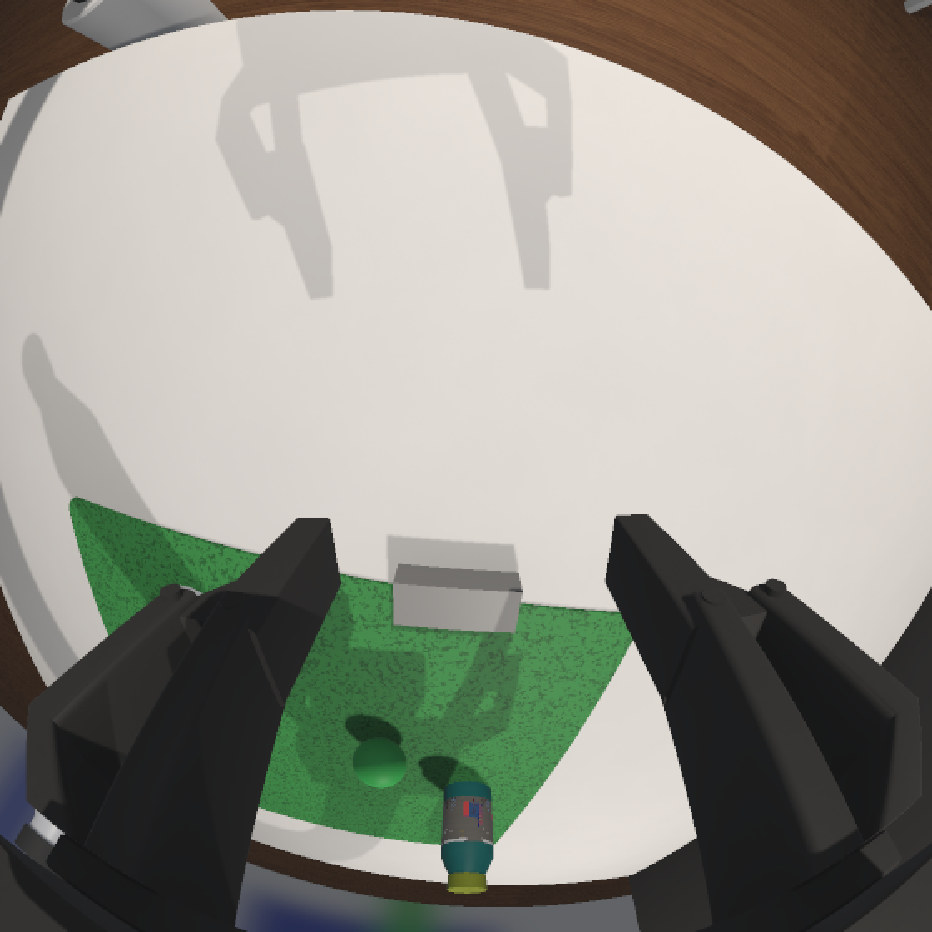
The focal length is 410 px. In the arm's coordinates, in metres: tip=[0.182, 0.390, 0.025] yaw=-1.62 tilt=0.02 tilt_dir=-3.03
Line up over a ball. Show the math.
Ball: pixel (380, 763)
Where the gripper would land: (471, 453)
Gap right in the picture ≈ -0.062 m
Gap up in the picture ≈ -0.209 m
Picture right, in the arm's axes = (cos(yaw), sin(yaw)) = (cos(-1.62), sin(-1.62)) = (-0.049, -0.999)
Picture up, in the arm's axes = (-sin(yaw), cos(yaw)) = (0.999, -0.049)
Move = gap right × picture right + gap up × picture up = -0.062 × (-0.049, -0.999) + (-0.209) × (0.999, -0.049) = (-0.206, 0.072) m
Goal = tip + move = (0.182, 0.390) + (-0.206, 0.072) = (-0.024, 0.462) m
Length of the move = √((-0.206)² + 0.072²) = 0.218 m
Lined up before the move (within 0.02 m)? 0.218 ≥ 0.02, so no
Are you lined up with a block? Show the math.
Block: pixel (456, 598)
Where the gripper would land: (471, 453)
Gap right in the picture ≈ -0.007 m
Gap up in the picture ≈ -0.066 m
Picture right, in the arm's axes = (cos(yaw), sin(yaw)) = (cos(-1.62), sin(-1.62)) = (-0.049, -0.999)
Picture up, in the arm's axes = (-sin(yaw), cos(yaw)) = (0.999, -0.049)
Move = gap right × picture right + gap up × picture up = -0.007 × (-0.049, -0.999) + (-0.066) × (0.999, -0.049) = (-0.066, 0.010) m
Goal = tip + move = (0.182, 0.390) + (-0.066, 0.010) = (0.116, 0.400) m
Length of the move = √((-0.066)² + 0.010²) = 0.067 m
Lined up (within 0.02 m)? 0.067 ≥ 0.02, so no
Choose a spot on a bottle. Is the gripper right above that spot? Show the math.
Bottle: pixel (466, 836)
Where the gripper would land: (471, 453)
Gap right in the picture ≈ -0.004 m
Gap up in the picture ≈ -0.291 m
Picture right, in the arm's axes = (cos(yaw), sin(yaw)) = (cos(-1.62), sin(-1.62)) = (-0.049, -0.999)
Picture up, in the arm's axes = (-sin(yaw), cos(yaw)) = (0.999, -0.049)
Move = gap right × picture right + gap up × picture up = -0.004 × (-0.049, -0.999) + (-0.291) × (0.999, -0.049) = (-0.291, 0.018) m
Goal = tip + move = (0.182, 0.390) + (-0.291, 0.018) = (-0.109, 0.408) m
Length of the move = √((-0.291)² + 0.018²) = 0.292 m
Lined up (within 0.02 m)? 0.292 ≥ 0.02, so no
